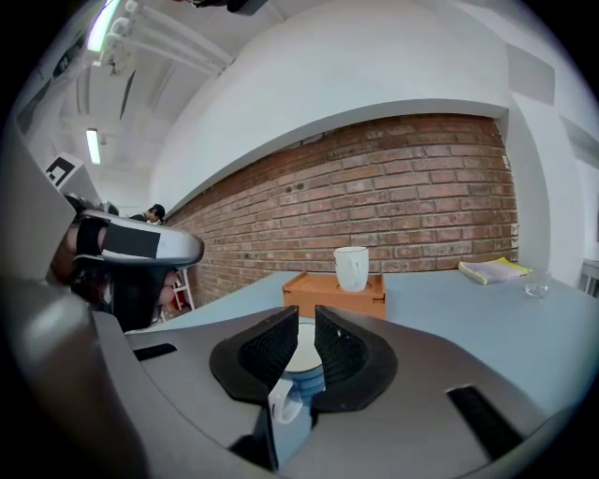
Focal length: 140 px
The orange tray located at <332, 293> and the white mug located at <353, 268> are 6.8cm apart.
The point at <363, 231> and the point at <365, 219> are 5.2cm apart.
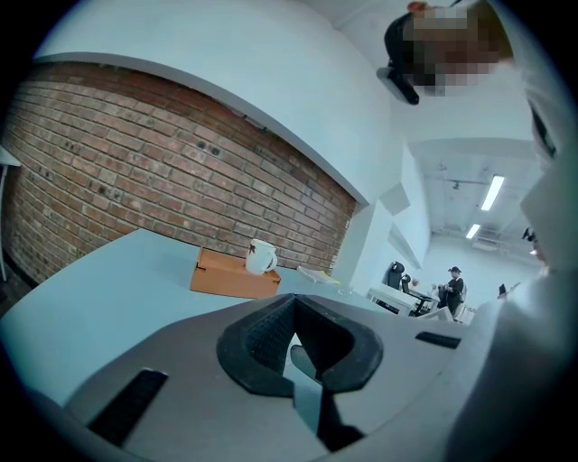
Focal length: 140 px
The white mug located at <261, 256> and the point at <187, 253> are 32.5cm apart.
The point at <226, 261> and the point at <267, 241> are 37.7cm apart.
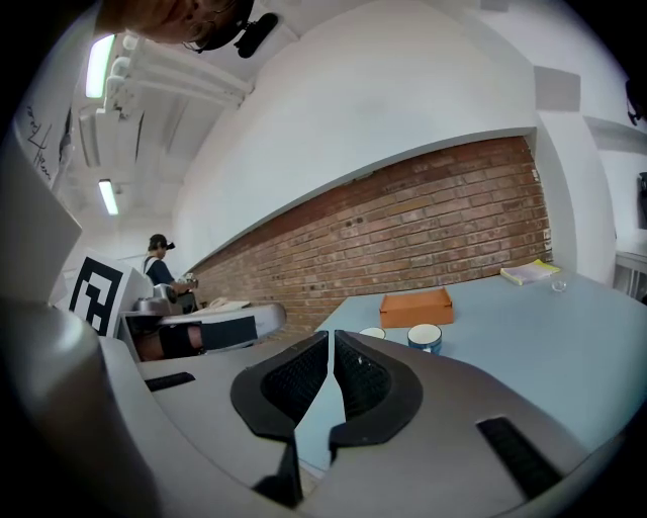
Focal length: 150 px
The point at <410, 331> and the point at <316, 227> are 81.1cm apart.
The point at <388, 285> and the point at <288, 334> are 103.8cm apart.
